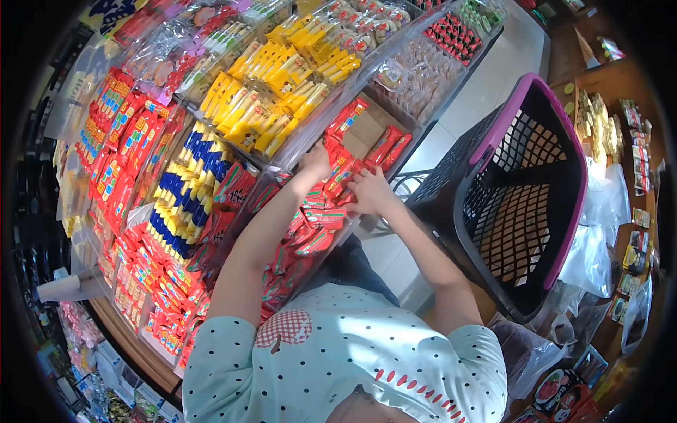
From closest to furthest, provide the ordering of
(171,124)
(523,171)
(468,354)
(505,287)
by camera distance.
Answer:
(468,354)
(171,124)
(505,287)
(523,171)

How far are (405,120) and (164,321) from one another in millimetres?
1096

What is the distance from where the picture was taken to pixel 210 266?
1.290 feet

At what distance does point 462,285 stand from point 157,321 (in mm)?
1007

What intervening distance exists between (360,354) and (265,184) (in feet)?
1.322

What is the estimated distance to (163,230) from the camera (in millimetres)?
364

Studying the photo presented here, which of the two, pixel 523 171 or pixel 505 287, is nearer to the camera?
pixel 505 287

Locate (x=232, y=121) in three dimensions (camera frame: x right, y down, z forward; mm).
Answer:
(-193, -170, 312)

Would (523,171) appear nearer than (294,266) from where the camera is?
No

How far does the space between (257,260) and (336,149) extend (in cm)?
34.0

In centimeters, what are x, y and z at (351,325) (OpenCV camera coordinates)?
(0.9, 12.4, 23.5)

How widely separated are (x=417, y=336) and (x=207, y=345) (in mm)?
242

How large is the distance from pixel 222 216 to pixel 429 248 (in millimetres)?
385

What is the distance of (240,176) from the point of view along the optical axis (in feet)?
1.156

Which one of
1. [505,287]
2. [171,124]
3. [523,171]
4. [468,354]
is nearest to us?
[468,354]

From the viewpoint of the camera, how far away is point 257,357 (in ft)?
0.586

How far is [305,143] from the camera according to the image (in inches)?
19.88

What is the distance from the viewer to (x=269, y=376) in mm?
160

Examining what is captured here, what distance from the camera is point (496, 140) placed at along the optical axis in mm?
284

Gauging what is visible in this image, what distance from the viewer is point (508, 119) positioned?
0.288m

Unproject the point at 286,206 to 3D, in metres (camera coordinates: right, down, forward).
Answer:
(-0.095, -0.023, 0.356)

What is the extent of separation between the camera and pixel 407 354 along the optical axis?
0.208 meters
